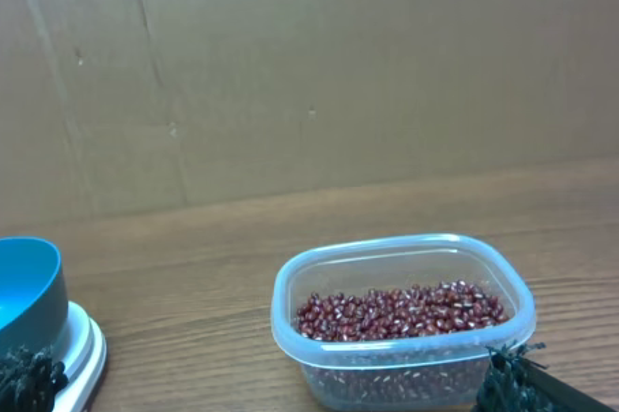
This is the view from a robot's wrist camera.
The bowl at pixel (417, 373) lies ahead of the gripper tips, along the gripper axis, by 12.4 cm.
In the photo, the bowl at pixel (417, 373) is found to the right of the gripper.
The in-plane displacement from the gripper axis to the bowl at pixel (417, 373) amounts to 8.5 cm right and 12.1 cm down.
